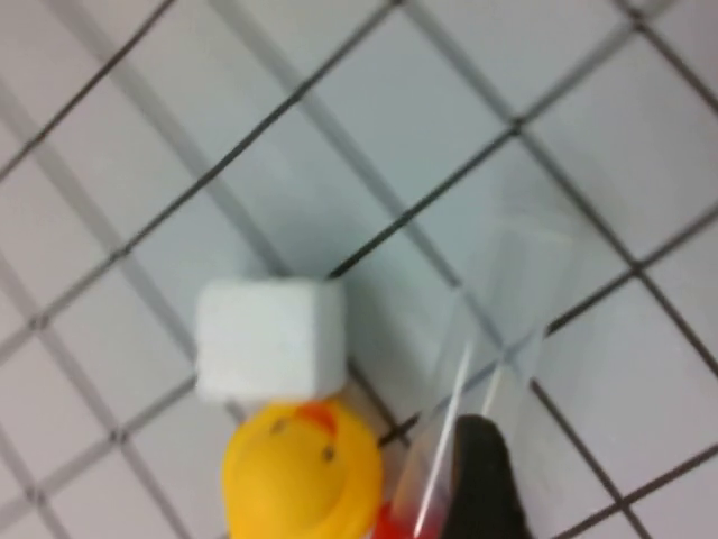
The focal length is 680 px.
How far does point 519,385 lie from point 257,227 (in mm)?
99

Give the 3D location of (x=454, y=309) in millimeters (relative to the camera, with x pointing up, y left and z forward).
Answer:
(-10, -33, 213)

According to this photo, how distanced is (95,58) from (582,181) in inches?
6.68

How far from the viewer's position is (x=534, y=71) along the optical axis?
20.6cm

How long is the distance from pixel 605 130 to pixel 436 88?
5.2 cm

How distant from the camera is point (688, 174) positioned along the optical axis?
0.644 ft

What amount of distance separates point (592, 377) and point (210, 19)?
16.9 cm

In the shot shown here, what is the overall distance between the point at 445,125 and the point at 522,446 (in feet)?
0.337

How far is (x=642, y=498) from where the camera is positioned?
0.202 metres

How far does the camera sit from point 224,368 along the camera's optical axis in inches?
7.96

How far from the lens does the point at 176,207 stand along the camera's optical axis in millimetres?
236

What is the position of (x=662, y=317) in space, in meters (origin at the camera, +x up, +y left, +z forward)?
(-0.012, -0.091, 0.199)

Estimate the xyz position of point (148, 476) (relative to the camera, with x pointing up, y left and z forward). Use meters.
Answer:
(-0.070, 0.070, 0.238)

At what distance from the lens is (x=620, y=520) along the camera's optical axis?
0.203 metres

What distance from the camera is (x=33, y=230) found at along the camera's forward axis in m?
0.247

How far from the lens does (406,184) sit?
21.6 cm

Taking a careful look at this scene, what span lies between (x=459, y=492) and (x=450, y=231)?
0.134 m

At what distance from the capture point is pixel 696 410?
0.647 ft
